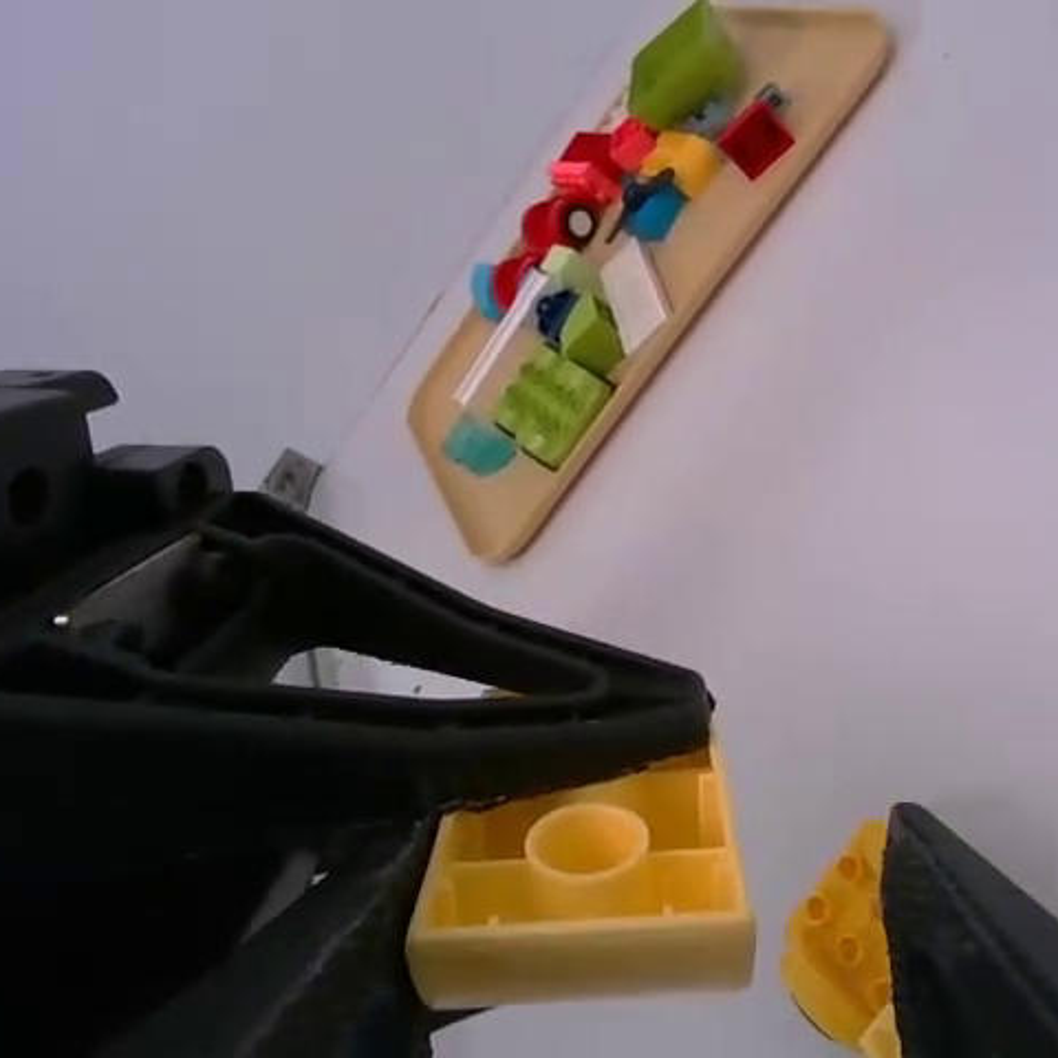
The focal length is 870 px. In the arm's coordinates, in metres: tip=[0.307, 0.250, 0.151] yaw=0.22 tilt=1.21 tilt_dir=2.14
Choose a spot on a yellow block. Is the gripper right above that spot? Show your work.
Yellow block: pixel (591, 891)
Going straight down, the gripper lands at: (665, 856)
Error right in the picture ~ 0.002 m
Error up in the picture ~ -0.007 m
Picture right, in the arm's axes = (cos(yaw), sin(yaw)) = (cos(0.22), sin(0.22)) = (0.976, 0.218)
Picture up, in the arm's axes = (-sin(yaw), cos(yaw)) = (-0.218, 0.976)
Move = error right * picture right + error up * picture up = 0.002 * (0.976, 0.218) + (-0.007) * (-0.218, 0.976) = (0.003, -0.006) m
Goal = tip + move = (0.307, 0.250) + (0.003, -0.006) = (0.310, 0.244) m
Distance to move = sqrt(0.003**2 + (-0.006)**2) = 0.007 m
Lined up (within 0.02 m)? 0.007 < 0.02, so yes
